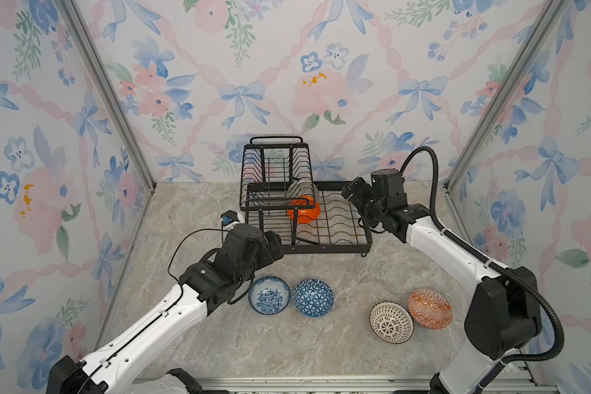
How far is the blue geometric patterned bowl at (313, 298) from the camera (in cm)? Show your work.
Real size ~ 11.4 cm
Edge pixels: (295, 306), (331, 289)
Size in pixels = sqrt((331 - 295)**2 + (306 - 289)**2) = 40 px
Focal length ~ 310 px
Distance from the camera = focal length * real size / size in pixels = 310 * 11.4 / 40 = 88.3 cm
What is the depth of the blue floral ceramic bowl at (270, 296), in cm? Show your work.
Real size ~ 11.7 cm
Edge pixels: (255, 310), (284, 281)
Size in pixels = sqrt((284 - 255)**2 + (310 - 281)**2) = 41 px
Distance from the camera = focal length * real size / size in pixels = 310 * 11.7 / 41 = 88.5 cm
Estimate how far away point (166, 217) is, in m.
1.13
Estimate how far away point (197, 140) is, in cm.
110.9
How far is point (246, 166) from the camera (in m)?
0.95
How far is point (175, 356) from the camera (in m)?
0.83
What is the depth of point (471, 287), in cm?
50.6
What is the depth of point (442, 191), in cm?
123.1
